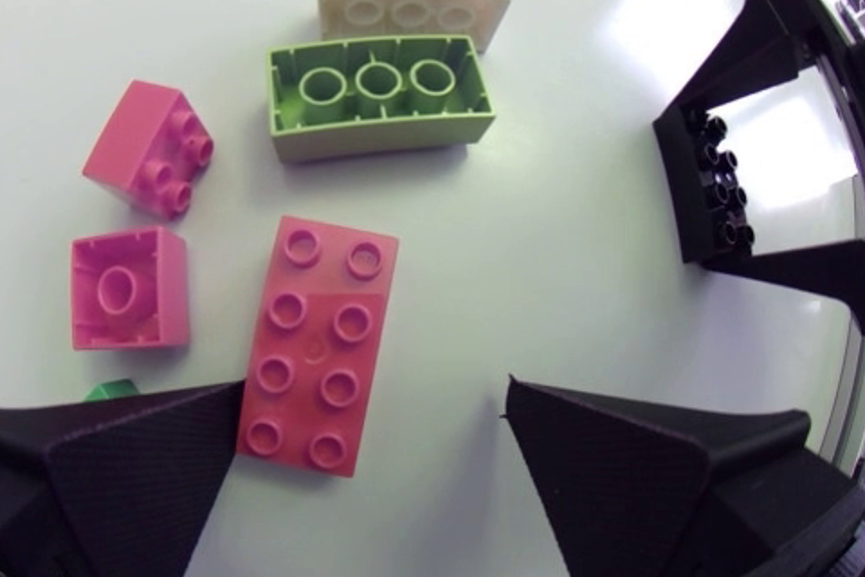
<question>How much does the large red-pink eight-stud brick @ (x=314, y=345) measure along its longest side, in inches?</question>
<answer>2.4</answer>
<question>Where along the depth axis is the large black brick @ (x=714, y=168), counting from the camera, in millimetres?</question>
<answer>113</answer>
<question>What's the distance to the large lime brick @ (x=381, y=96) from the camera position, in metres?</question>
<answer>0.104</answer>
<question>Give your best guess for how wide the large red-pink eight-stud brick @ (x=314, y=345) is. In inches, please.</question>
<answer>1.2</answer>
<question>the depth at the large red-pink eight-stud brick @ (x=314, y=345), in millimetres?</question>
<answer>96</answer>
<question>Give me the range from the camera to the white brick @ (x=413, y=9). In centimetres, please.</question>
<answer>11.2</answer>
